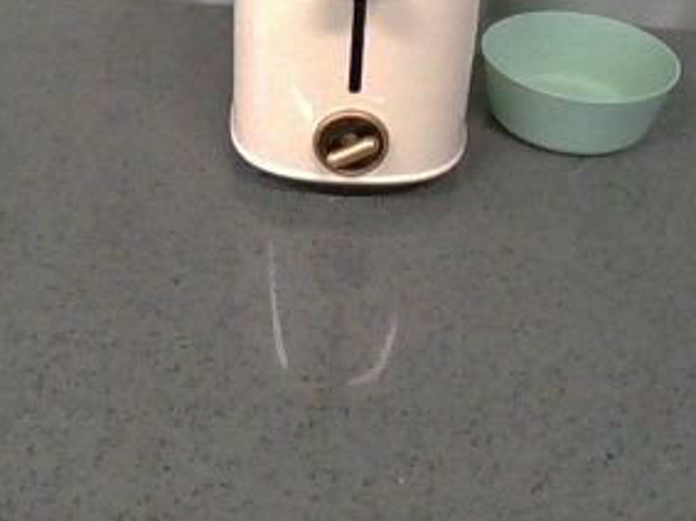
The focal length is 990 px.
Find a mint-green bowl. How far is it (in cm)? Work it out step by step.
Location: (581, 106)
Endpoints: (488, 83), (675, 83)
Apparent size = 675 - 488 = 187 px
Real size: about 11.2 cm
Distance from the camera = focal length * real size / apparent size = 990 * 11.2 / 187 = 59.3 cm
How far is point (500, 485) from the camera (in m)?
0.388
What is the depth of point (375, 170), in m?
0.529
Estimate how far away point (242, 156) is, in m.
0.589
